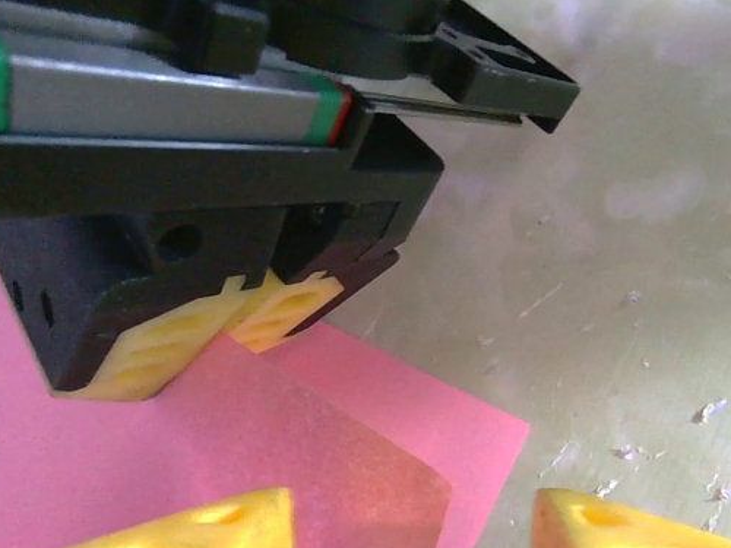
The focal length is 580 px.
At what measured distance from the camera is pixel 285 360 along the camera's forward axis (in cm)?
16.2

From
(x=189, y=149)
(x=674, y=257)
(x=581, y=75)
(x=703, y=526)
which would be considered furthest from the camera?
(x=581, y=75)

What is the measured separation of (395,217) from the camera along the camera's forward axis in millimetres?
92

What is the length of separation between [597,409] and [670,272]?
0.041m

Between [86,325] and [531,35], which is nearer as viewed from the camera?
[86,325]

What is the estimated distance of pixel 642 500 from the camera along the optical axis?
12.5cm

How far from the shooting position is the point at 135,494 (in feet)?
0.521

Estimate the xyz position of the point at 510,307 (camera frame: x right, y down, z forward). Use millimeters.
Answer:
(39, 9, 150)

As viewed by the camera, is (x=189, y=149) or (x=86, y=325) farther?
(x=86, y=325)

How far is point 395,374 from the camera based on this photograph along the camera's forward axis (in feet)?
0.498

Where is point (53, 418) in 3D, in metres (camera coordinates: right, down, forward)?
(-0.093, 0.043, 0.175)

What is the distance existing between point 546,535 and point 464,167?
111mm

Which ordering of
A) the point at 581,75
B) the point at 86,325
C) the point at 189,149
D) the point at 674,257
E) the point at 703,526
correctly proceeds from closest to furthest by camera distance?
the point at 189,149, the point at 86,325, the point at 703,526, the point at 674,257, the point at 581,75

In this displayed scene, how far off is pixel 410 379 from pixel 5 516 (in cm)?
12.4

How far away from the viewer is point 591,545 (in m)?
0.067

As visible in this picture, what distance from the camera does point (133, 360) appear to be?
0.325ft

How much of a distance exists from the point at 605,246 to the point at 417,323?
54 millimetres

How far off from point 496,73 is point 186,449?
0.417 feet

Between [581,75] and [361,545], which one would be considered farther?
[581,75]

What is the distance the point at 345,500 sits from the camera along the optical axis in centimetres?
14.0

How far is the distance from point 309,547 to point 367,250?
84 mm

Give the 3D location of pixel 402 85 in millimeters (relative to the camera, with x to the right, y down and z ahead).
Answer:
(5, -26, 82)

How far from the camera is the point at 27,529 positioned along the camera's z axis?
16.4cm
